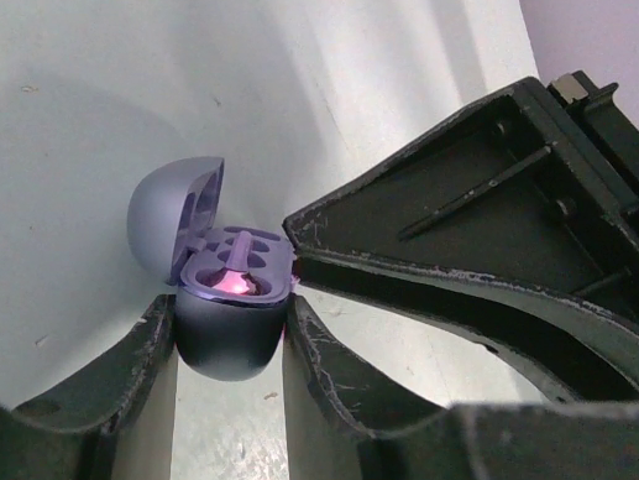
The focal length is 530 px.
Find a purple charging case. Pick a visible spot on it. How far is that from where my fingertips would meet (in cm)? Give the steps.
Where the fingertips would meet: at (235, 310), depth ≈ 14.9 cm
Purple charging case: at (228, 322), depth ≈ 12.6 cm
Forward = object depth − fingertip depth = 12.6 − 14.9 = -2.3 cm
Right of the fingertips ≈ -0.2 cm
Down from the fingertips ≈ 0.0 cm
Straight-line distance = √(forward² + right² + down²) = √((-2.3)² + (-0.2)² + 0.0²) = 2.3 cm
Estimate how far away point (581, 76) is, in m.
0.154
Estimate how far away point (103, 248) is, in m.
0.149
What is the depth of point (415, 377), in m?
0.275
